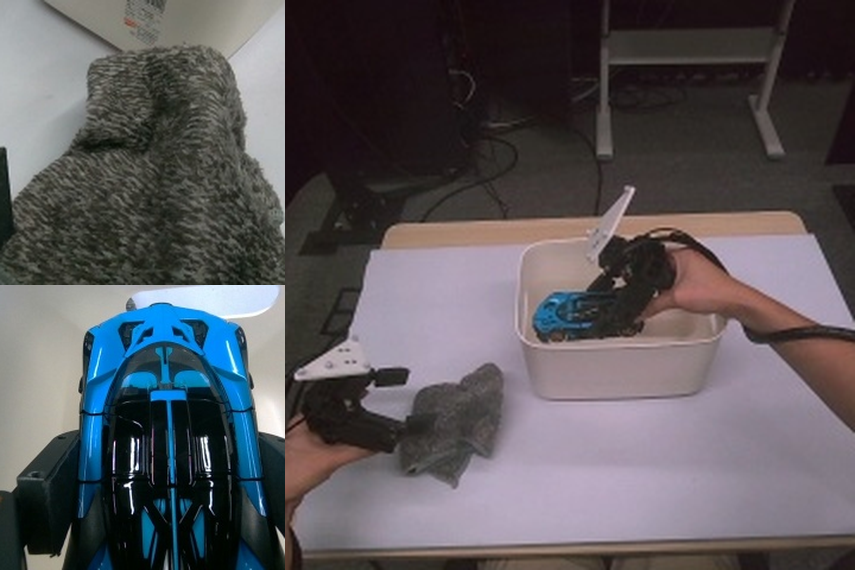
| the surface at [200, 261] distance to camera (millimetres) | 115 |
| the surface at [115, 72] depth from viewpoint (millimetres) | 187 |
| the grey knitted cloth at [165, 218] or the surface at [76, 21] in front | grey knitted cloth at [165, 218] |
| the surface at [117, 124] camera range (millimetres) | 171 |
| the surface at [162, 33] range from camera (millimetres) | 228 |
